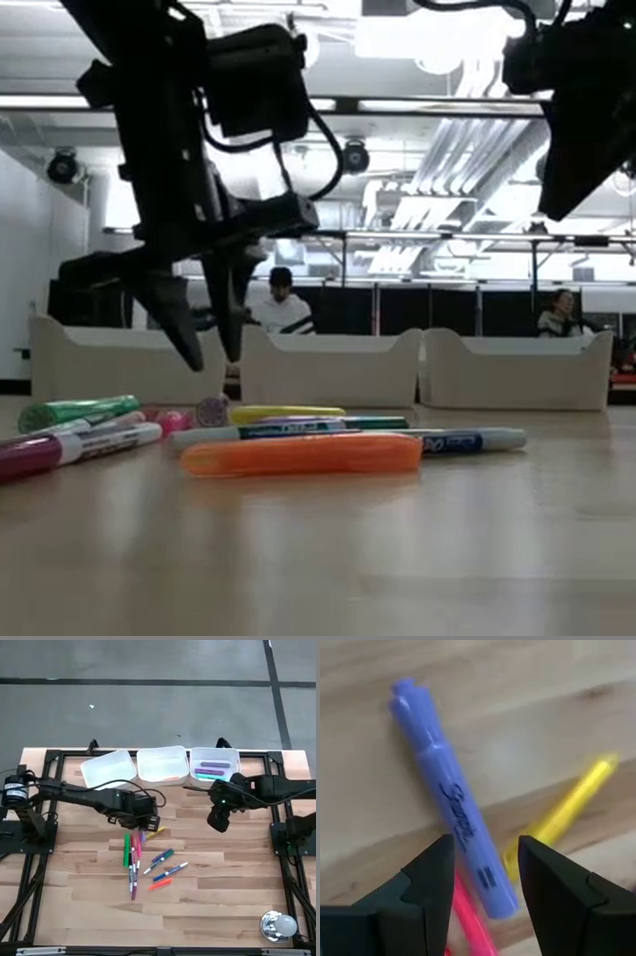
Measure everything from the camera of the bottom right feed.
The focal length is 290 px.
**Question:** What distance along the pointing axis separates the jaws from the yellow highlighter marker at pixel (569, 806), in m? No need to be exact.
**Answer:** 0.04 meters ahead.

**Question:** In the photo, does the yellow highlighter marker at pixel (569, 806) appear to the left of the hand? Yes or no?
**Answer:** No.

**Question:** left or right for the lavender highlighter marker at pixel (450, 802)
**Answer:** From what I can see, left.

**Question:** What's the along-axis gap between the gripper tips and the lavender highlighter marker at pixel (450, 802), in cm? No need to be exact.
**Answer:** Still 2 centimeters.

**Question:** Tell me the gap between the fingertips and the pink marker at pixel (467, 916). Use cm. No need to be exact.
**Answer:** That's about 6 centimeters.

